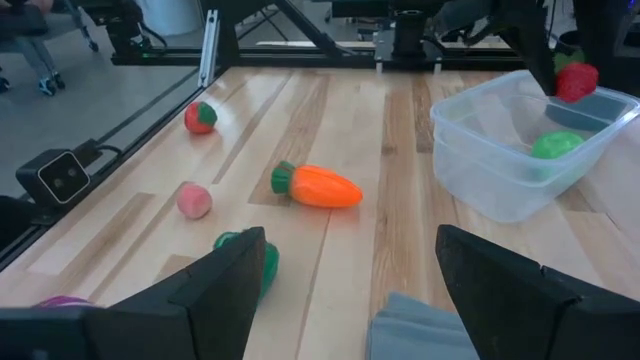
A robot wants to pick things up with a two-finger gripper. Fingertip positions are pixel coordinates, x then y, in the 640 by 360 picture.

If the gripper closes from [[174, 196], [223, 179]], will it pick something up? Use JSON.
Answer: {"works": false, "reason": "misses"}

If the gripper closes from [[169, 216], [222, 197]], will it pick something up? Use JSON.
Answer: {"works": true}

